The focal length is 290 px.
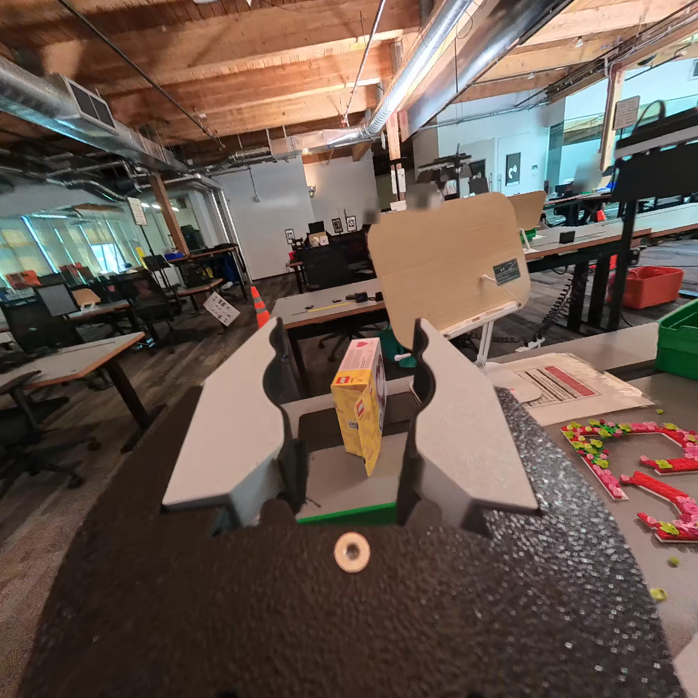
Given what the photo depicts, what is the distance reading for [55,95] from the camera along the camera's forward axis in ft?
8.959

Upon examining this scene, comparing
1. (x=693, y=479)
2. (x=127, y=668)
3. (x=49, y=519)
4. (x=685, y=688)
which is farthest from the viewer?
(x=49, y=519)

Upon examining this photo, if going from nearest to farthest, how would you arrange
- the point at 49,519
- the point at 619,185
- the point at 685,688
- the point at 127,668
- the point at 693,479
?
the point at 127,668, the point at 685,688, the point at 693,479, the point at 619,185, the point at 49,519

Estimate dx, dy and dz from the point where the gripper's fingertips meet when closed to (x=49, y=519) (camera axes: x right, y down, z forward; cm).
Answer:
(-161.6, 93.7, 143.0)

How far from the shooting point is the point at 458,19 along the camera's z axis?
274.6 centimetres

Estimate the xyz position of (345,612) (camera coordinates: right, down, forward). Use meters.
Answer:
(-0.001, 0.039, 0.043)

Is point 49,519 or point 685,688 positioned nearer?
point 685,688

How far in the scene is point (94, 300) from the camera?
3980 millimetres

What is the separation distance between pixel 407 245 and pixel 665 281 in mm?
3170

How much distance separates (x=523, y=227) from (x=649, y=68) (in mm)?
6487

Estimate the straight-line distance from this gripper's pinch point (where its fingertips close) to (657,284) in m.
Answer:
3.436

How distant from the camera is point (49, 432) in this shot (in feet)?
8.222

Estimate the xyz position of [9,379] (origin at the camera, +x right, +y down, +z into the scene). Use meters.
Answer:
(-2.014, 0.180, 1.740)

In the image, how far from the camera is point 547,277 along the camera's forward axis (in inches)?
151.96

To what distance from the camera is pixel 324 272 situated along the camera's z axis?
9.320ft

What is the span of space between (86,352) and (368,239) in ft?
8.055

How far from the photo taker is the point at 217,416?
80 mm

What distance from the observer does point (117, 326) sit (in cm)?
439.6

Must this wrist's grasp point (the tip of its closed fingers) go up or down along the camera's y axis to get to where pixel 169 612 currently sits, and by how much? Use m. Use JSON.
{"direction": "down", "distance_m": 0.054}

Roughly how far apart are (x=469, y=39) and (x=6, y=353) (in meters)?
5.545

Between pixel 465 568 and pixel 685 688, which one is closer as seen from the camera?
pixel 465 568

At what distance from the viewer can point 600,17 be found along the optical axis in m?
4.390

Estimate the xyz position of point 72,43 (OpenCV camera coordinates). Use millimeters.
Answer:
(-3000, -3311, 3174)

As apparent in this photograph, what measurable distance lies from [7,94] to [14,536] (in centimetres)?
333.1

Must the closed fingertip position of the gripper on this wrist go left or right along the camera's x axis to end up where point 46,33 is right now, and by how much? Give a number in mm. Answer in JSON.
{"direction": "left", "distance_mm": 3106}

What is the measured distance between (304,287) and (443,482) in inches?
184.08

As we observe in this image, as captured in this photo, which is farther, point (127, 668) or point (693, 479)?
point (693, 479)
